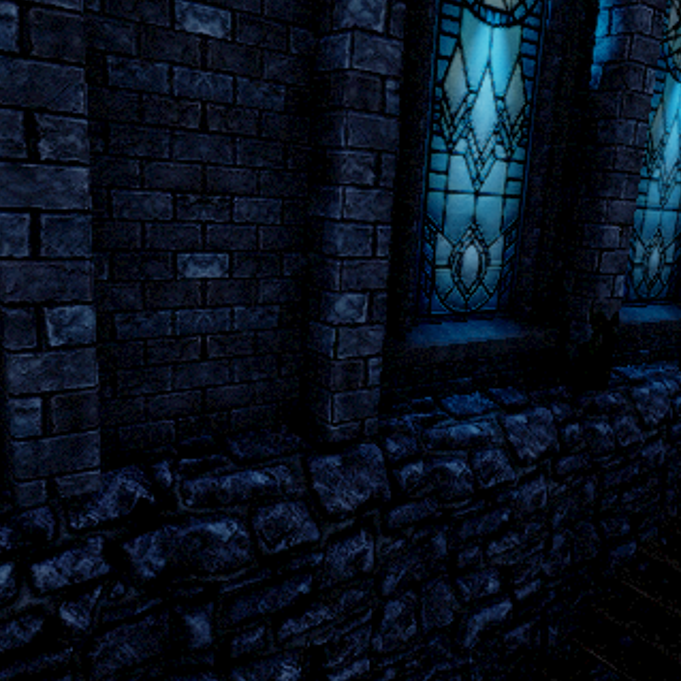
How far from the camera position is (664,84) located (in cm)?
709

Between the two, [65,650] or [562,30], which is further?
[562,30]

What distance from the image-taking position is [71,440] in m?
4.08

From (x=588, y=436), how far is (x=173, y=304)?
432cm

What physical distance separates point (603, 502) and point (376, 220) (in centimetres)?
409

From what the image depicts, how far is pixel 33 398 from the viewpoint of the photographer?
3920mm

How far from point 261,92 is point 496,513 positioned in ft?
12.8

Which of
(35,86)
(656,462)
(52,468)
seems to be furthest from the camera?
(656,462)

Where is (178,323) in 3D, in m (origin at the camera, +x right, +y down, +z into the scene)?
(-1.04, -0.10, 4.71)

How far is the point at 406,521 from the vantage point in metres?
5.41

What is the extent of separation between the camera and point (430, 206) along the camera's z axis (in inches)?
225

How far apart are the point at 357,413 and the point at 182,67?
2.57 meters

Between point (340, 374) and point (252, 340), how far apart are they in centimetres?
67

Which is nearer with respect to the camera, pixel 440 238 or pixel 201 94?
pixel 201 94

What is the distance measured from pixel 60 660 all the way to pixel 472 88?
5047 millimetres

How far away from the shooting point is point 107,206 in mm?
4327

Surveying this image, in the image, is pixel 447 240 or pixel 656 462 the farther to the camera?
pixel 656 462

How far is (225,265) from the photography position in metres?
4.80

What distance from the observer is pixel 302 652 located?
16.4 ft

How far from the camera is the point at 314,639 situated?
503 cm

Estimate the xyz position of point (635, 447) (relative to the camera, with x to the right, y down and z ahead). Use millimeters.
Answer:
(3243, 1177, 7102)

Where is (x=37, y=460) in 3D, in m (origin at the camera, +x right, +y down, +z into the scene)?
(-1.63, 0.67, 4.00)

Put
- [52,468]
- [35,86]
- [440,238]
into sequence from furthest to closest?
[440,238] → [52,468] → [35,86]
